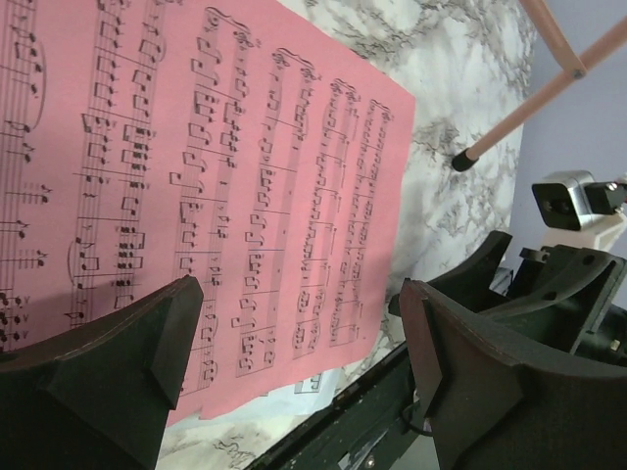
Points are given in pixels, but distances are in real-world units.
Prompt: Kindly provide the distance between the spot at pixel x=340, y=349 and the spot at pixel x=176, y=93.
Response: It's about 206 millimetres.

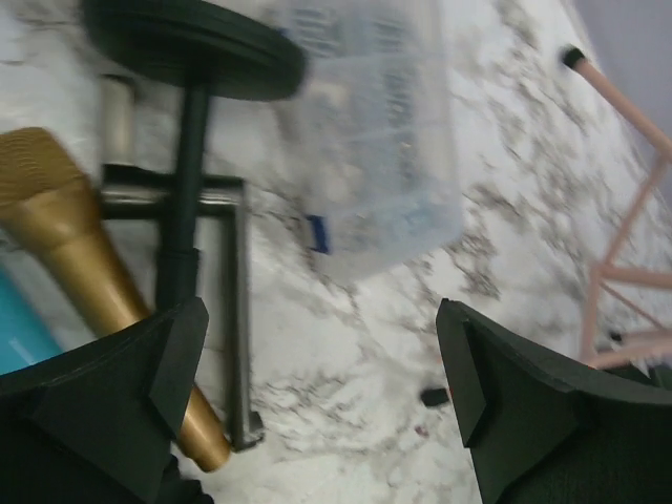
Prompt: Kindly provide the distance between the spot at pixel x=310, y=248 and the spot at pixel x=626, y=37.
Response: It's about 477 millimetres.

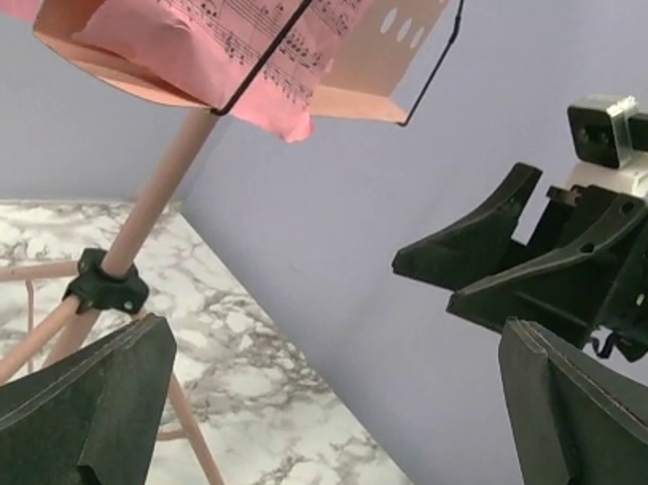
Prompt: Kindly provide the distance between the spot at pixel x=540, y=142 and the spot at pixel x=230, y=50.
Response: It's about 628 millimetres.

